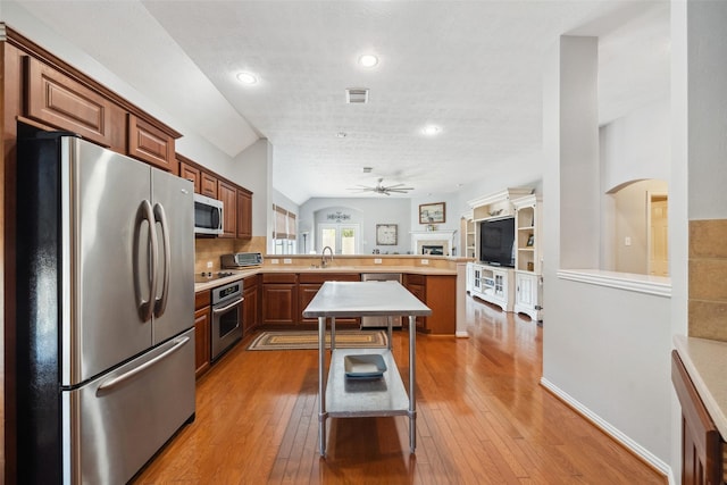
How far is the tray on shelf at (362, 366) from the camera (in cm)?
228.0
